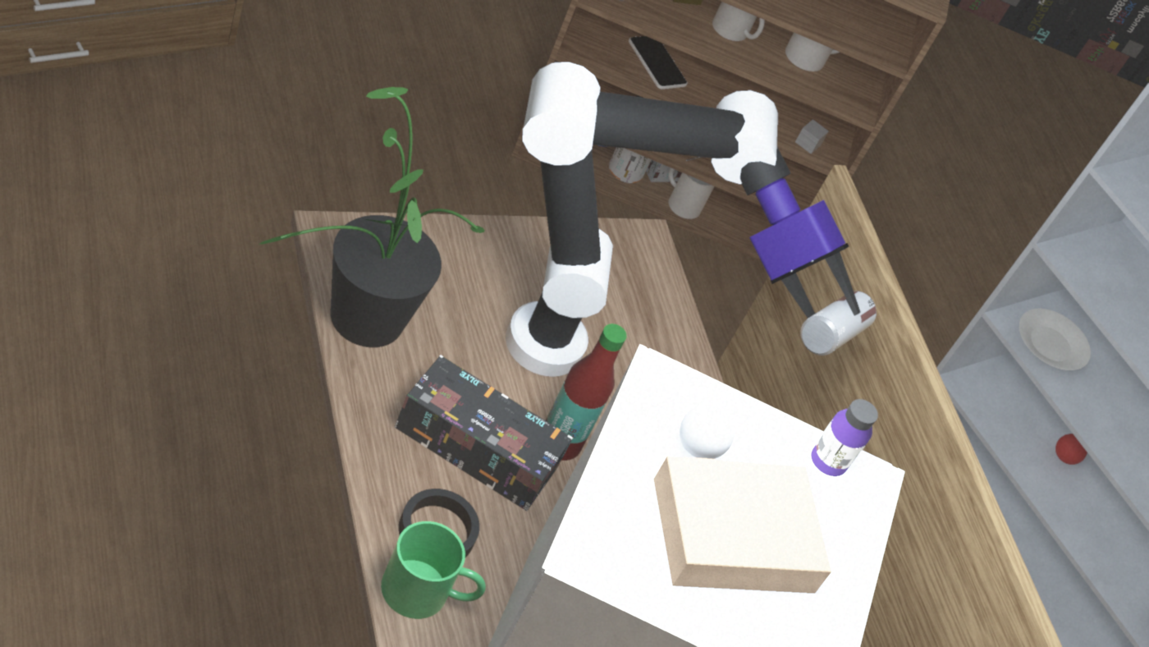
Prompt: How distant is the bottle at column 844, row 438 from pixel column 781, row 300?
Response: 1.02 meters

Prompt: Measure the straight-line distance from the mug at column 430, row 562 to the box at column 740, row 525.
Response: 0.54 meters

Prompt: Given 3.1 meters, is the bottle at column 844, row 438 nearer the camera than that?
Response: yes

Prompt: Which has the larger distance to the camera, pixel column 341, row 465 or the box at column 740, row 525?
Response: pixel column 341, row 465

Prompt: What's the z-distance of the mug at column 430, row 562 from the camera?
Response: 2.05 meters

Prompt: If you measured straight from pixel column 833, row 484 to pixel column 400, row 295 with a ruler, what would you get?
Response: 0.65 meters

